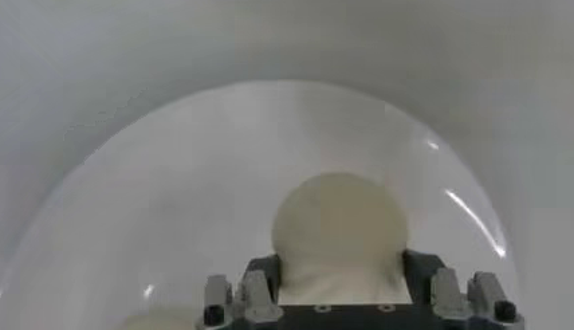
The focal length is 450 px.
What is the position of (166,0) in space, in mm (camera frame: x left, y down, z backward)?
(72, -100, -275)

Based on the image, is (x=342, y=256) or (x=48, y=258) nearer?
(x=342, y=256)

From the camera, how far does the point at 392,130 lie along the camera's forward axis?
0.905ft

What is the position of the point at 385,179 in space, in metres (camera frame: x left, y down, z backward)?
(-0.065, 0.009, -0.286)

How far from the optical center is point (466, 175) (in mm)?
288

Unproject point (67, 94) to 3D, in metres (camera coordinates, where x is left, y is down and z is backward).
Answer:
(0.127, -0.041, -0.269)

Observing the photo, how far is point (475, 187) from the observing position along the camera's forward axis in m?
0.291

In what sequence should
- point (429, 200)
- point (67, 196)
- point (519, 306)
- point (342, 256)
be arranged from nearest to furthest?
point (342, 256) < point (67, 196) < point (429, 200) < point (519, 306)

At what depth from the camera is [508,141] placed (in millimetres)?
316

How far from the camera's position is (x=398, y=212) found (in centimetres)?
23.2

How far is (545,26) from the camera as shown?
31.7 cm

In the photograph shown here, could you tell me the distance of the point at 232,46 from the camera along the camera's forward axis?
28.2 centimetres

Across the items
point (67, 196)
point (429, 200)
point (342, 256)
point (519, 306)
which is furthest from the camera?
point (519, 306)

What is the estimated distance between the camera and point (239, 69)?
0.283 metres

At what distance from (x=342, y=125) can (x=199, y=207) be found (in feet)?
0.332

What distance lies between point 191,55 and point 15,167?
0.387 feet

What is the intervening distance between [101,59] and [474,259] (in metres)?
0.269

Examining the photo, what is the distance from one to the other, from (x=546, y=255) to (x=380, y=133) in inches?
6.78

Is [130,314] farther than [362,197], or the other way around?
[130,314]

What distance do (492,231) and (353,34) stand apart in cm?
16.3

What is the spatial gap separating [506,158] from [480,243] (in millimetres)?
70

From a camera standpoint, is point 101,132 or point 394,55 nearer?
point 101,132

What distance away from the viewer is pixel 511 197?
12.49 inches
